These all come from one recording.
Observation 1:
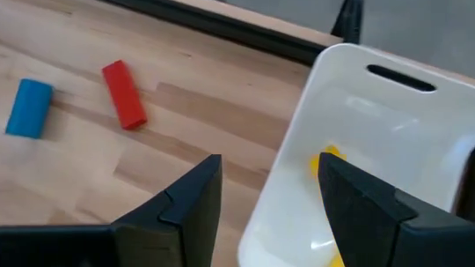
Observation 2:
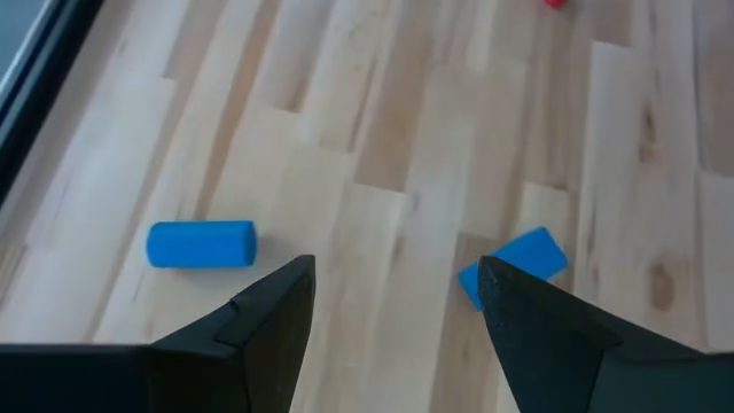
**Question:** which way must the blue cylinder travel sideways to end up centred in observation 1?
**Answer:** right

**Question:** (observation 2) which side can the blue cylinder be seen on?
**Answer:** left

